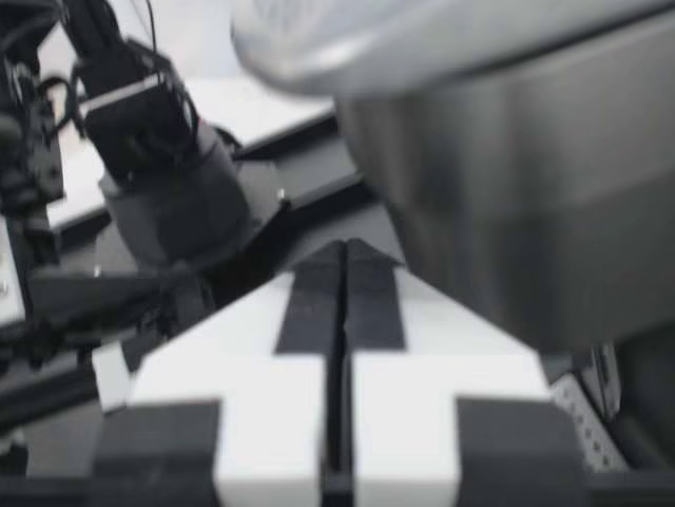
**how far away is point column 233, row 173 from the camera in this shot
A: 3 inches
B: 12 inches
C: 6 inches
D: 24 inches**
D

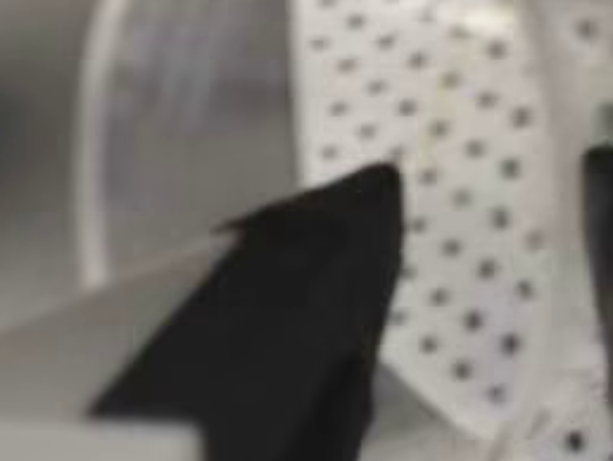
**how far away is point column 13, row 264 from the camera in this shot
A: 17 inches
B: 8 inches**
A

